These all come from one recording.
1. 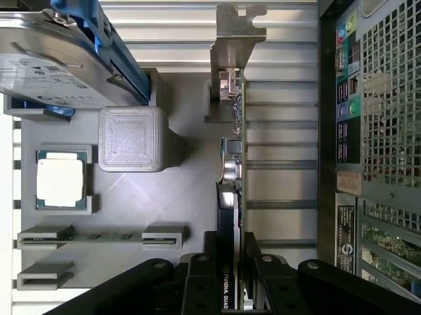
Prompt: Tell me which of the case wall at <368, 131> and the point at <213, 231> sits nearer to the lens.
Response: The point at <213, 231>

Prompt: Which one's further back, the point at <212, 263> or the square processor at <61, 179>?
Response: The square processor at <61, 179>

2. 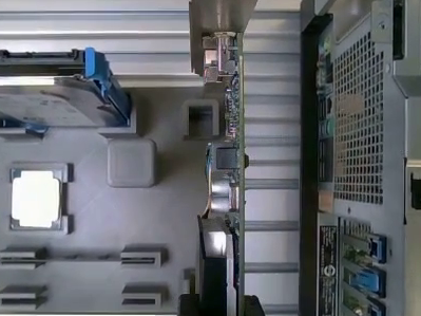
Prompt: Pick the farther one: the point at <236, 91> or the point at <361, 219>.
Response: The point at <361, 219>

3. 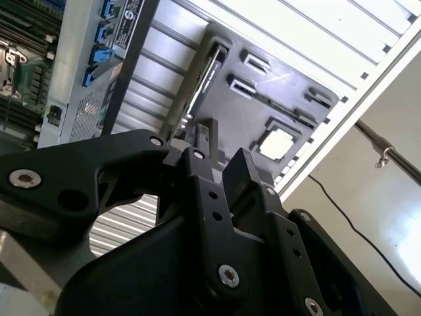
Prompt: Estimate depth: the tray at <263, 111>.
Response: Roughly 39.1 centimeters

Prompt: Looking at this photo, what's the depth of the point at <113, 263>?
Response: Roughly 5.9 centimeters

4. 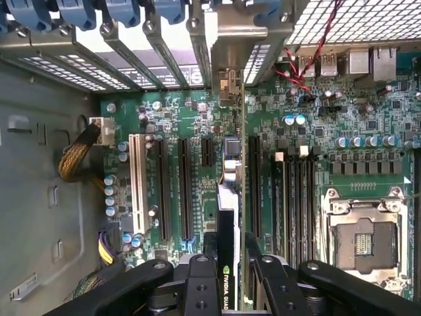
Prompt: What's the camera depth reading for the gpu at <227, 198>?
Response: Roughly 15.2 centimeters

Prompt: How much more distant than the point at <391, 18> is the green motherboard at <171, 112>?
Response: Roughly 7.7 centimeters

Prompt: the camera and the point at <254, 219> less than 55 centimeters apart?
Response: Yes

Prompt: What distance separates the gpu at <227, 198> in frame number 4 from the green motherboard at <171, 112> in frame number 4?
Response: Roughly 10.9 centimeters

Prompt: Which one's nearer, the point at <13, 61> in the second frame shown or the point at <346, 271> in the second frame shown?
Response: The point at <13, 61> in the second frame shown

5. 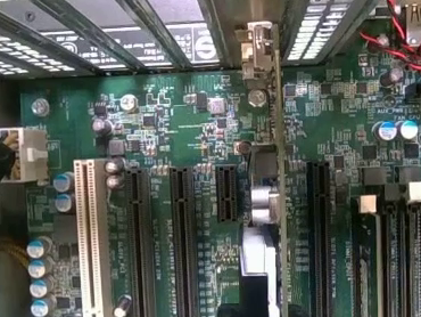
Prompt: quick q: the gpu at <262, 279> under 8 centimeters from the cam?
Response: No

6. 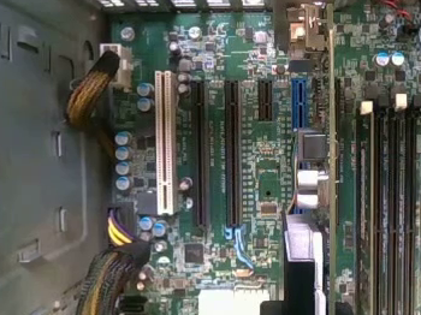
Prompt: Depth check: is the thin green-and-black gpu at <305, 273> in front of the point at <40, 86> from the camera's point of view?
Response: Yes

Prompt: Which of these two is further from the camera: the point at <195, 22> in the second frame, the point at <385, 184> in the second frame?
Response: The point at <385, 184> in the second frame

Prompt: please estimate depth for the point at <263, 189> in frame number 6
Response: Roughly 29.4 centimeters

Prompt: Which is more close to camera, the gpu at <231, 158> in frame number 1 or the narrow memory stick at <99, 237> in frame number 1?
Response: The gpu

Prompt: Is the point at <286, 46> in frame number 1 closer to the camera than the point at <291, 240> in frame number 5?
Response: No

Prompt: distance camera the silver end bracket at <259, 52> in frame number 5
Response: Roughly 15.7 centimeters

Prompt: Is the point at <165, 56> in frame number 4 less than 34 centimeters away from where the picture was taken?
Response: Yes

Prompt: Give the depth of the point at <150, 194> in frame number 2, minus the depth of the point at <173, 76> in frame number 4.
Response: 19.3 centimeters

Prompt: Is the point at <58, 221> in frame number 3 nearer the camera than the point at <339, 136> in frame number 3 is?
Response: Yes

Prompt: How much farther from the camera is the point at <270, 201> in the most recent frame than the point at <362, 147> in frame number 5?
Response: 9.8 centimeters

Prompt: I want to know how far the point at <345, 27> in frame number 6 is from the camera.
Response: Roughly 28.4 centimeters

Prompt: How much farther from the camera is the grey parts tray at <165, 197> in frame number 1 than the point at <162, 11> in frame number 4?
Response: 14.2 centimeters

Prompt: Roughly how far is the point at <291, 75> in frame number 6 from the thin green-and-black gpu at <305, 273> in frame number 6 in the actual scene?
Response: Roughly 17.1 centimeters

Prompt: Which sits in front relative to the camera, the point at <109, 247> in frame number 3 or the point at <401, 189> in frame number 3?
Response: The point at <109, 247> in frame number 3

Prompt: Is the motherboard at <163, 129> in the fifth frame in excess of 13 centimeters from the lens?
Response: Yes

